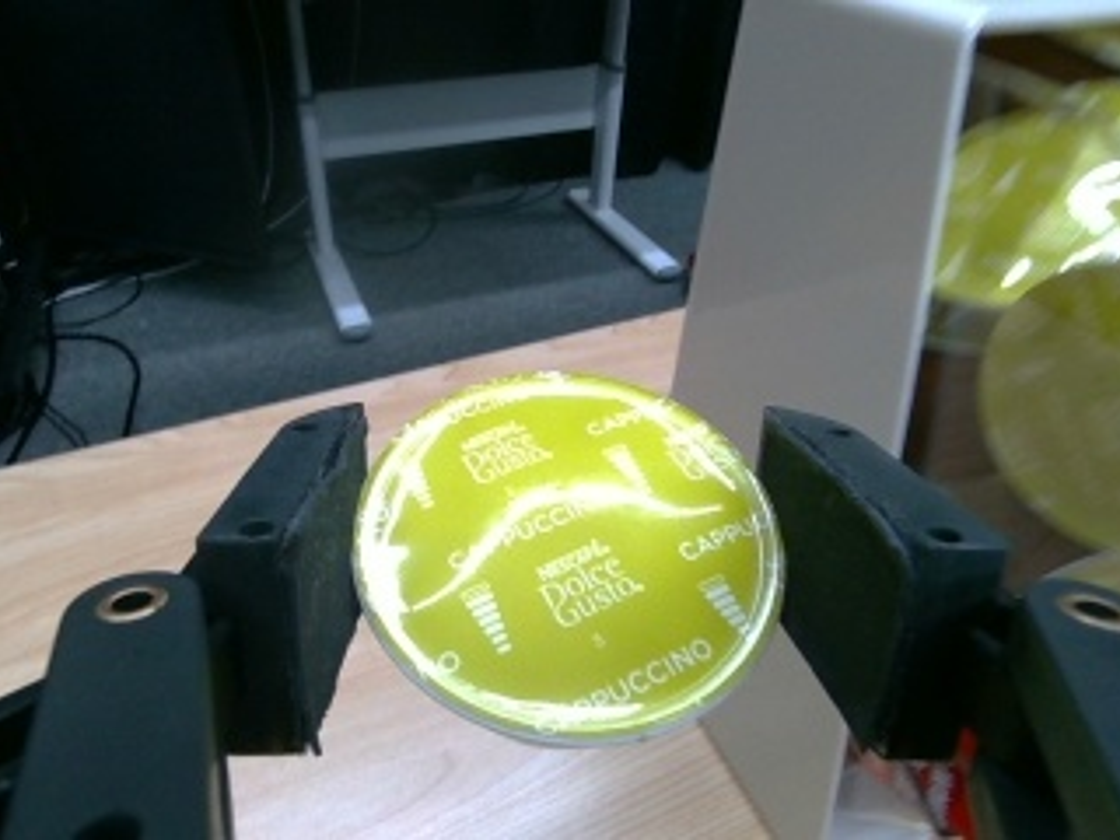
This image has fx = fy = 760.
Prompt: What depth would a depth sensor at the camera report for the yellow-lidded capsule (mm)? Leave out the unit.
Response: 88

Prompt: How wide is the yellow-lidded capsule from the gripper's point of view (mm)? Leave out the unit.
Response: 49

